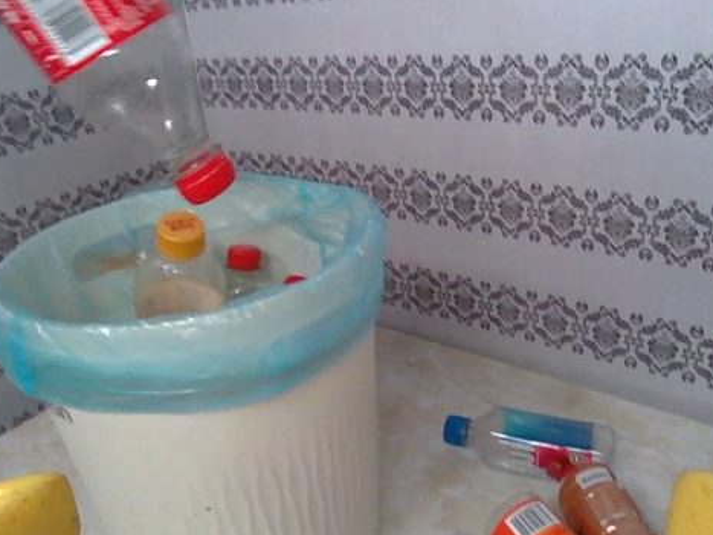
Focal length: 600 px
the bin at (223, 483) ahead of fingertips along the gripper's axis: 209mm
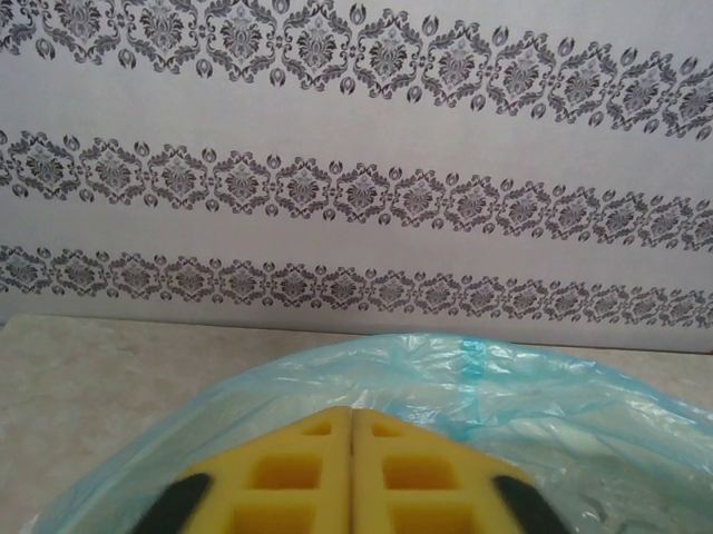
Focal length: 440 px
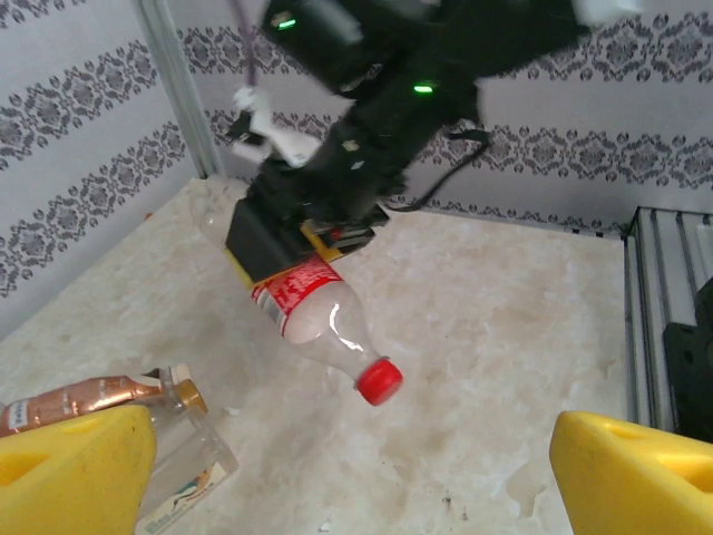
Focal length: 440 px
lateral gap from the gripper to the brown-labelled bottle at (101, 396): left by 238mm
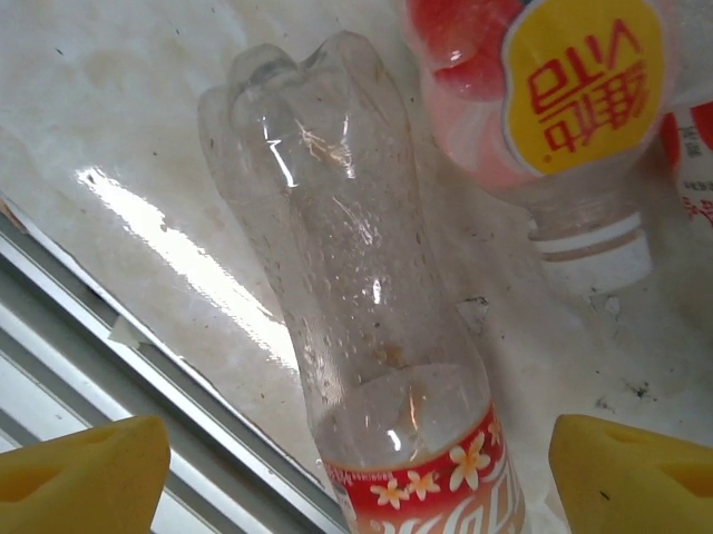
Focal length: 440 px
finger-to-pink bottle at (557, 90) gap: 91mm
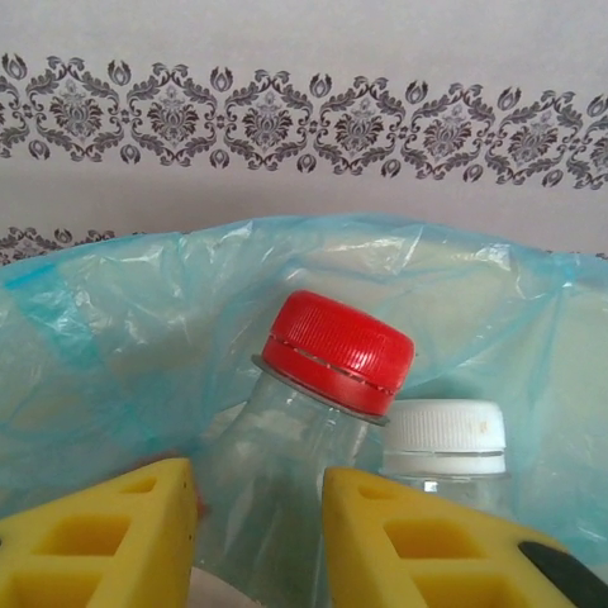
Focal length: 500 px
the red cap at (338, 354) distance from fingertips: 30mm
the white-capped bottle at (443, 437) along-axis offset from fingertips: 24mm
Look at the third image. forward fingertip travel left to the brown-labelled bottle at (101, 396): 247mm
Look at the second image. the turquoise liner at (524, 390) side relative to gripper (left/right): right
